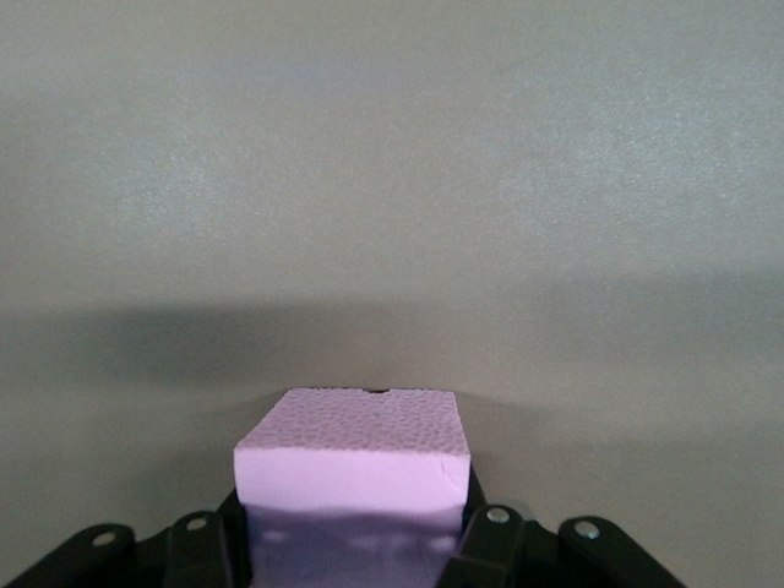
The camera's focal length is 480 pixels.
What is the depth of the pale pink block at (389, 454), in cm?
11.6
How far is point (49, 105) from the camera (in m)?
0.175
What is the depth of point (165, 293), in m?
0.178
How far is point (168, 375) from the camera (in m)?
0.182
